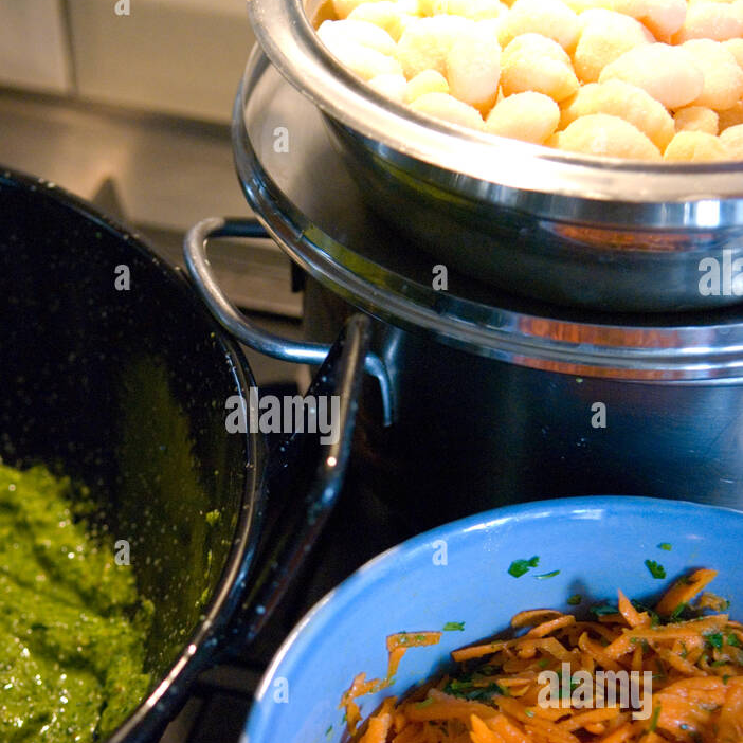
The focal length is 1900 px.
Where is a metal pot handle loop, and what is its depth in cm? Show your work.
Position in the image: (243, 323)
Edges: (184, 236), (388, 423)
Span in pixels = sqrt((388 - 184)^2 + (423 - 236)^2) = 277 px
Actual span ≈ 9.3 cm
Depth = focal length * actual span / span in pixels = 1900 * 9.3 / 277 = 63.8 cm
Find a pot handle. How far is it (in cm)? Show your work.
Position in the image: (296, 454)
Edges: (255, 636), (258, 221)
Span in pixels = sqrt((258 - 255)^2 + (636 - 221)^2) = 415 px
Actual span ≈ 12.6 cm
Depth = focal length * actual span / span in pixels = 1900 * 12.6 / 415 = 57.7 cm
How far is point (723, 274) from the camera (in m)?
0.581
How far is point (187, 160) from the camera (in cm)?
88.9
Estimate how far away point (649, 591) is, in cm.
62.1
